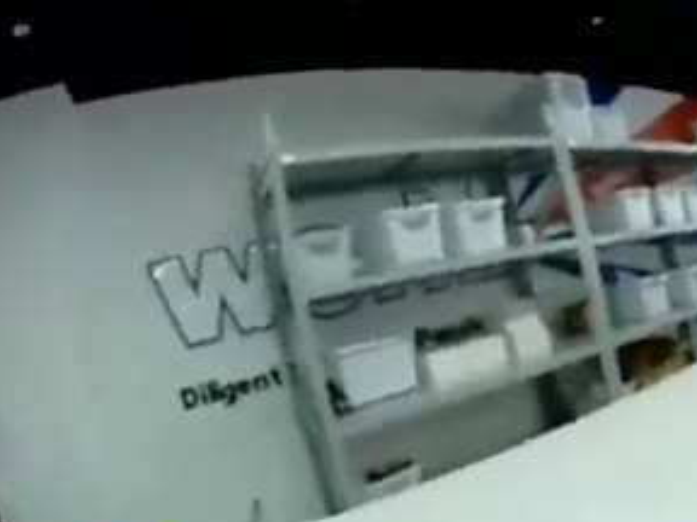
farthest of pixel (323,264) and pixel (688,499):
pixel (323,264)
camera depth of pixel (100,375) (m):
2.3
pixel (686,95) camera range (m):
4.0
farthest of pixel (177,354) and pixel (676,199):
pixel (676,199)
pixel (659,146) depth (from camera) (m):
2.8
